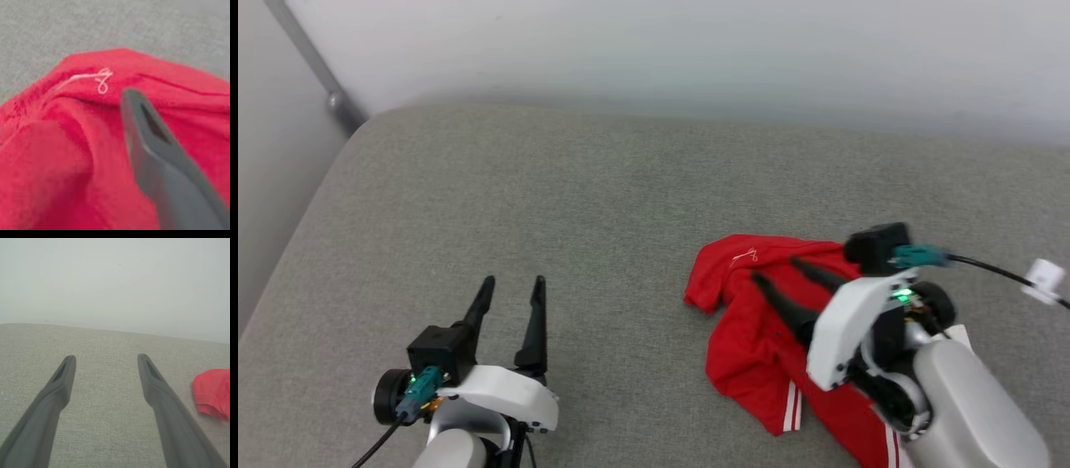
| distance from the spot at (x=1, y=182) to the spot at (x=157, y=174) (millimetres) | 79 |
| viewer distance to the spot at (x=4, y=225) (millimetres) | 134 |
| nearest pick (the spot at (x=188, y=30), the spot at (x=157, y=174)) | spot at (x=157, y=174) |
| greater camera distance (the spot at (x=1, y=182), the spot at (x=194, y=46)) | spot at (x=194, y=46) |
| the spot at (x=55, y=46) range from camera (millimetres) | 263 |
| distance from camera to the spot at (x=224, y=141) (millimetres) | 170 |
